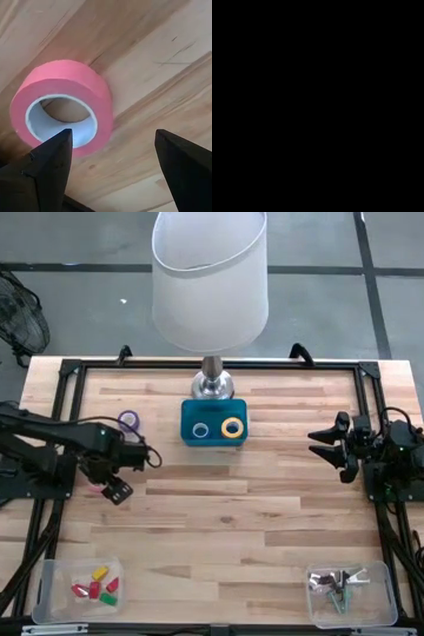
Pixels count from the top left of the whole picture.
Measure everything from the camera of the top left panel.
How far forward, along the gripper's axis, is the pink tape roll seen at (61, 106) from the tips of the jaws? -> Around 32 mm to go.
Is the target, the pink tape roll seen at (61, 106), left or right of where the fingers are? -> Left for the pink tape roll seen at (61, 106).
